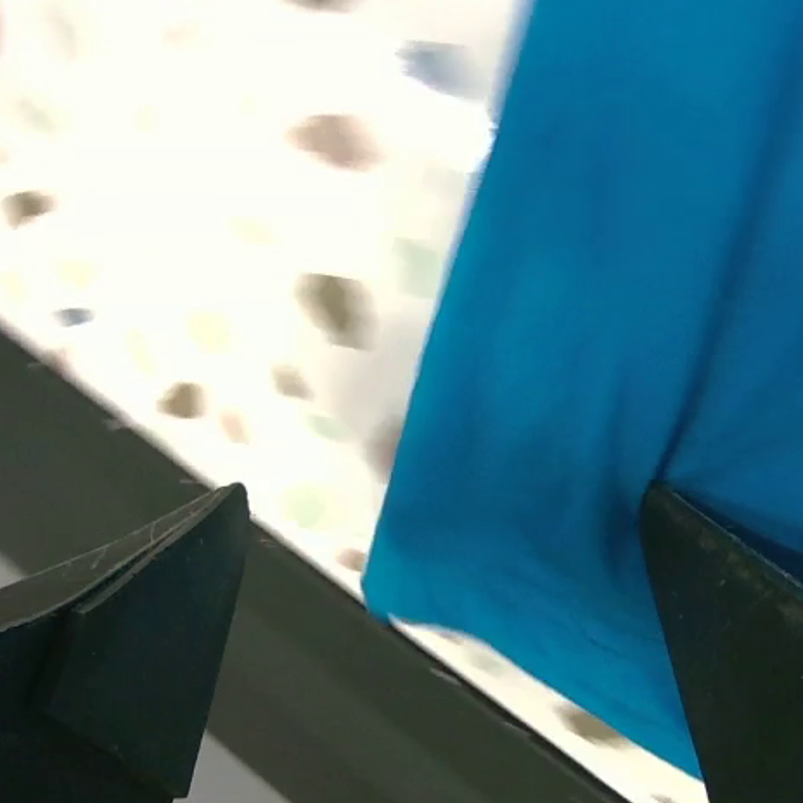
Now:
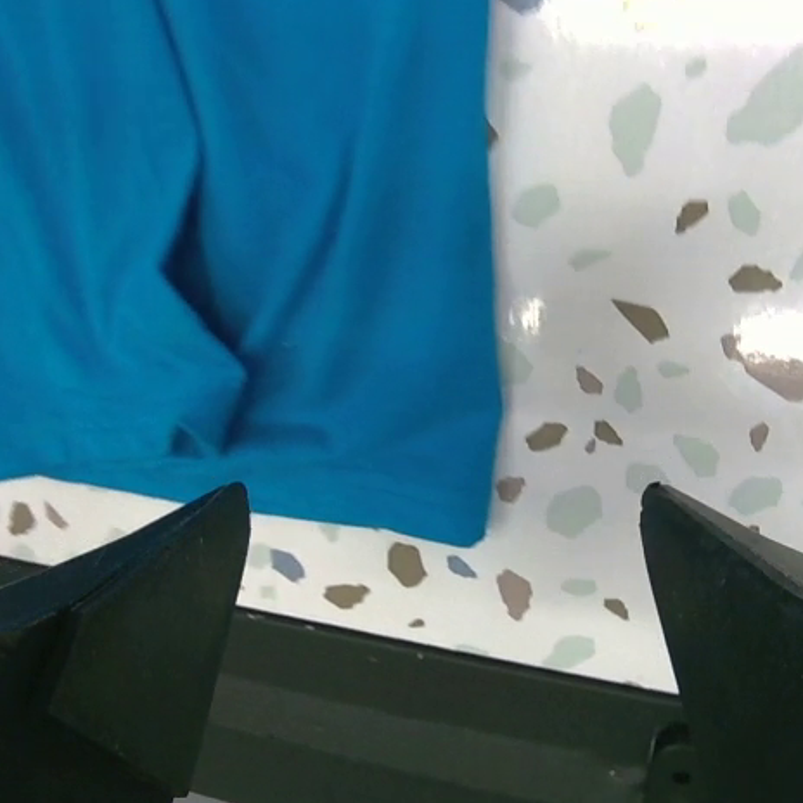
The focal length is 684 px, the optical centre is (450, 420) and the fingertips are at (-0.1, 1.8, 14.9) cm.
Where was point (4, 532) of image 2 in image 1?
[145, 401]
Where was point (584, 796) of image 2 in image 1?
out of view
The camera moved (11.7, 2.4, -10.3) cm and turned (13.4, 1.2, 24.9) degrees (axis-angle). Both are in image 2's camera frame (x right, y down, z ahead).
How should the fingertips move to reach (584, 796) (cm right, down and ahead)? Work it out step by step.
In image 1: out of view, so can't triangulate
Estimated depth ~ 26.4 cm
Right of the camera ~ 5.2 cm
Down from the camera ~ 14.7 cm
From the fingertips = (right, down, depth) - fingertips = (5.2, 14.7, 26.4) - (-0.1, 1.8, 14.9) = (5.3, 12.9, 11.5) cm
Is that point where the fingertips would close? no
